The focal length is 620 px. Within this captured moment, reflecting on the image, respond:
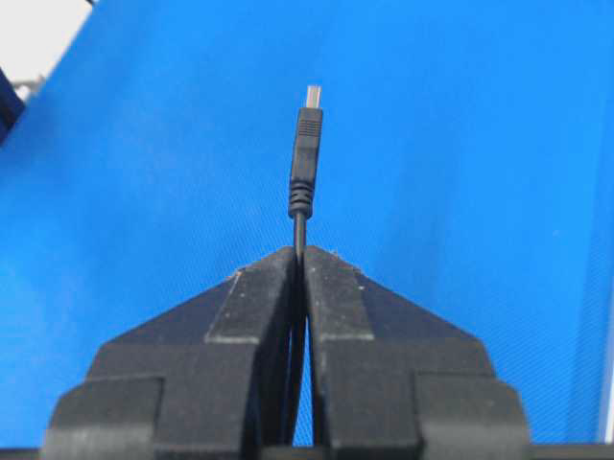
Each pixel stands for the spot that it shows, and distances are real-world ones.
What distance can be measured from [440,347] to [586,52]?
255 mm

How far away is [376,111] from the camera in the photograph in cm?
27.0

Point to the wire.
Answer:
(298, 230)

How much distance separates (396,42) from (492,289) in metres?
0.124

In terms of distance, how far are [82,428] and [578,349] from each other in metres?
0.203

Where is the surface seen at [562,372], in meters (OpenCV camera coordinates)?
(0.092, 0.048, 0.222)

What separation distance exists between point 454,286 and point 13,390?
16.2 centimetres

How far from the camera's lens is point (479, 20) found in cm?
29.3

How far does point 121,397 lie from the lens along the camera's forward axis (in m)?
0.069

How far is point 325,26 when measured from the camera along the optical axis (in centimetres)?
29.1

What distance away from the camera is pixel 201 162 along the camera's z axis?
25.8cm

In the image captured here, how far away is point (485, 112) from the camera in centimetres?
27.0

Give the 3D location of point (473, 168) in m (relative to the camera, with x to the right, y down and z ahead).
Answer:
(0.070, -0.029, 0.258)

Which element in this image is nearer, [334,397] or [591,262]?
[334,397]

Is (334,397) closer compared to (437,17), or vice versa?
(334,397)

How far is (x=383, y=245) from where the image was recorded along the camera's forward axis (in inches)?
9.53

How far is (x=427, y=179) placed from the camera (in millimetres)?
255

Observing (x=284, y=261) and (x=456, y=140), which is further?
(x=456, y=140)
